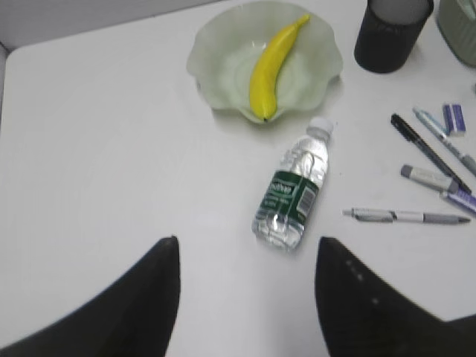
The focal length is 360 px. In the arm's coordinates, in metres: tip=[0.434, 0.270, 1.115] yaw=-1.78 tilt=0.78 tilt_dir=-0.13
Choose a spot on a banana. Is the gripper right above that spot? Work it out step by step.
Banana: pixel (263, 104)
Spot straight below the gripper: (262, 311)
Error right in the picture ≈ 0.007 m
Error up in the picture ≈ 0.255 m
Picture right, in the arm's axes = (cos(yaw), sin(yaw)) = (cos(-1.78), sin(-1.78)) = (-0.208, -0.978)
Picture up, in the arm's axes = (-sin(yaw), cos(yaw)) = (0.978, -0.208)
Move = error right * picture right + error up * picture up = 0.007 * (-0.208, -0.978) + 0.255 * (0.978, -0.208) = (0.248, -0.060) m
Target = tip + move = (0.434, 0.270) + (0.248, -0.060) = (0.682, 0.210) m
Distance to move = sqrt(0.248^2 + (-0.060)^2) = 0.255 m
Lined up (within 0.02 m)? 0.255 >= 0.02, so no
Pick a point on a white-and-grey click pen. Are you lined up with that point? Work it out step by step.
White-and-grey click pen: pixel (364, 215)
Spot straight below the gripper: (262, 311)
Error right in the picture ≈ 0.132 m
Error up in the picture ≈ 0.114 m
Picture right, in the arm's axes = (cos(yaw), sin(yaw)) = (cos(-1.78), sin(-1.78)) = (-0.208, -0.978)
Picture up, in the arm's axes = (-sin(yaw), cos(yaw)) = (0.978, -0.208)
Move = error right * picture right + error up * picture up = 0.132 * (-0.208, -0.978) + 0.114 * (0.978, -0.208) = (0.084, -0.153) m
Target = tip + move = (0.434, 0.270) + (0.084, -0.153) = (0.518, 0.117) m
Distance to move = sqrt(0.084^2 + (-0.153)^2) = 0.175 m
Lined up (within 0.02 m)? 0.175 >= 0.02, so no
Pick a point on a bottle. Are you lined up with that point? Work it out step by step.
Bottle: pixel (285, 208)
Spot straight below the gripper: (262, 311)
Error right in the picture ≈ 0.030 m
Error up in the picture ≈ 0.110 m
Picture right, in the arm's axes = (cos(yaw), sin(yaw)) = (cos(-1.78), sin(-1.78)) = (-0.208, -0.978)
Picture up, in the arm's axes = (-sin(yaw), cos(yaw)) = (0.978, -0.208)
Move = error right * picture right + error up * picture up = 0.030 * (-0.208, -0.978) + 0.110 * (0.978, -0.208) = (0.101, -0.052) m
Target = tip + move = (0.434, 0.270) + (0.101, -0.052) = (0.535, 0.218) m
Distance to move = sqrt(0.101^2 + (-0.052)^2) = 0.114 m
Lined up (within 0.02 m)? 0.114 >= 0.02, so no
